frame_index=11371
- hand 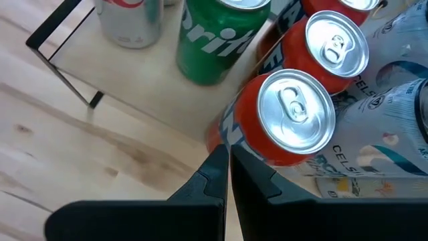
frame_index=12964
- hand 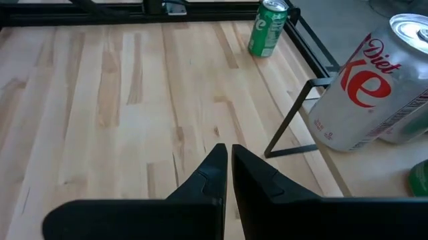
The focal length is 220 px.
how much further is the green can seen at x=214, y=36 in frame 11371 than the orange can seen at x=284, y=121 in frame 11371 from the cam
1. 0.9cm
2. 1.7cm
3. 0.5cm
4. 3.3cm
4
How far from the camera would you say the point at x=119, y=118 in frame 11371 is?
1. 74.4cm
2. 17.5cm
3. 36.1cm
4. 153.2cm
3
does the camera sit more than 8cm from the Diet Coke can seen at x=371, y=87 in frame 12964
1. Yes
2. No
1
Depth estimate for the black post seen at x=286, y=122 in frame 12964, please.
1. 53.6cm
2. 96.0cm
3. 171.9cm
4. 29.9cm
4
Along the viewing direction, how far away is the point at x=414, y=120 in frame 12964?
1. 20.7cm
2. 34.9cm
1
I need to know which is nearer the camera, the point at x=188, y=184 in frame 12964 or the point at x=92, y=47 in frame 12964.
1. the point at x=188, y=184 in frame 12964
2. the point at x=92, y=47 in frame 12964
1
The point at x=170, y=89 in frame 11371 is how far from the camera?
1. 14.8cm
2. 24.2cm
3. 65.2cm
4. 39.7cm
2
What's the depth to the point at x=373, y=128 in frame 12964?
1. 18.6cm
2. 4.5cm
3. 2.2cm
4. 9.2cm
1
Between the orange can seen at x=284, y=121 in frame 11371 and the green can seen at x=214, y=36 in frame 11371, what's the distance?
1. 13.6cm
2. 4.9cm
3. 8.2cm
3
